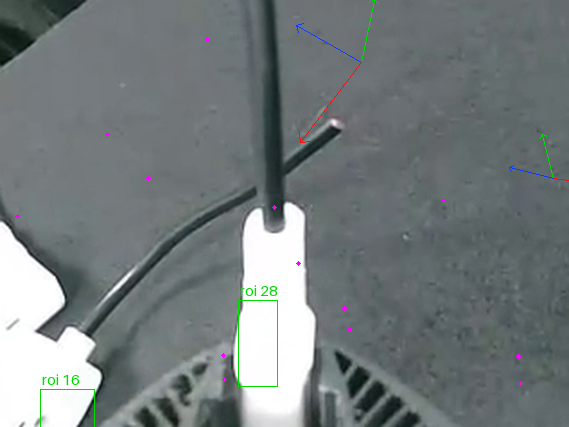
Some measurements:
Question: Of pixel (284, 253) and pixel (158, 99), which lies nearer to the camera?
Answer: Pixel (284, 253).

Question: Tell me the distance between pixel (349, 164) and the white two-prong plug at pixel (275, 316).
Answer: 14.9 cm.

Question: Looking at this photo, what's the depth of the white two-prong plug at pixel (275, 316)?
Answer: 12.5 cm.

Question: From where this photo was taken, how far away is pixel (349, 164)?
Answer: 26.8 cm.

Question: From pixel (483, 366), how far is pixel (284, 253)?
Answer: 10.3 cm.

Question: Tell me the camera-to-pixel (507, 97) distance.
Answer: 24.9 cm.

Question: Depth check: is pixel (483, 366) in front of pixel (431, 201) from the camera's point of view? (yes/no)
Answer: Yes.

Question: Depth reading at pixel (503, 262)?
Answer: 22.1 cm.

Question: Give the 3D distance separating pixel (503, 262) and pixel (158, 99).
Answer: 17.3 cm.

